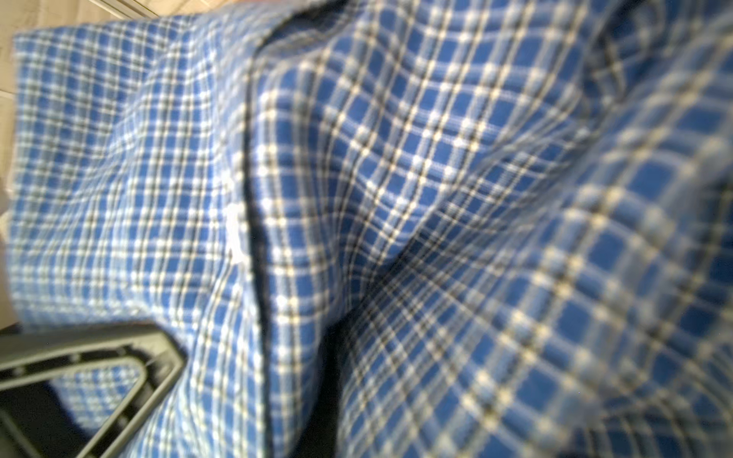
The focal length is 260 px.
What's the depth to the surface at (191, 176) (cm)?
Approximately 8 centimeters.

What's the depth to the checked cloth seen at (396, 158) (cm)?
Approximately 6 centimeters.

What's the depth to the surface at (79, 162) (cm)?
Approximately 9 centimeters.

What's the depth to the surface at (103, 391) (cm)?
Approximately 8 centimeters.

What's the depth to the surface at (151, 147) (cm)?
Approximately 8 centimeters.

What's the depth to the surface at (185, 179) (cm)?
Approximately 8 centimeters.

